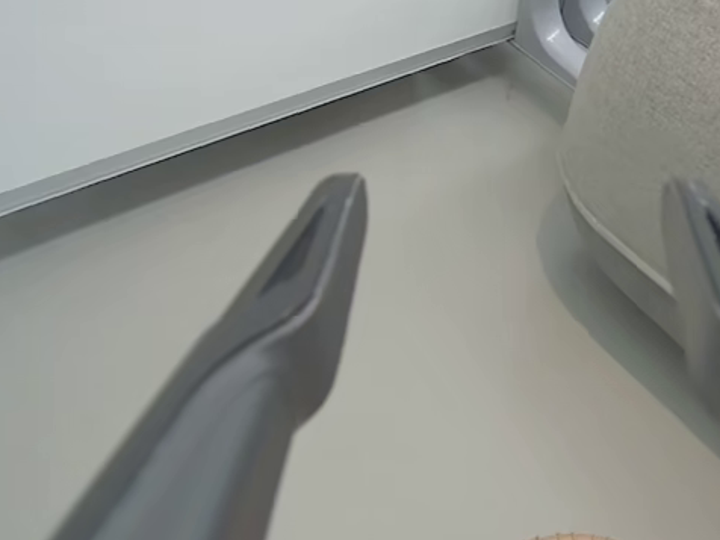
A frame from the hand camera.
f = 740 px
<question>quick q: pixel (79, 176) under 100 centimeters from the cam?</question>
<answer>Yes.</answer>
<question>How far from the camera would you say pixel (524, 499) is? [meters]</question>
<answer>Approximately 0.500 meters.</answer>
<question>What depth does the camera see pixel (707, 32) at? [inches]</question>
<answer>Approximately 14.5 inches.</answer>
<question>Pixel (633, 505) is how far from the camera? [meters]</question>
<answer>Approximately 0.494 meters.</answer>
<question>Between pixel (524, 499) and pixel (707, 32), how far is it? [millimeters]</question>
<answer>Approximately 320 millimeters.</answer>
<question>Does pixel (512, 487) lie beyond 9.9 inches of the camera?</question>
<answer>Yes.</answer>
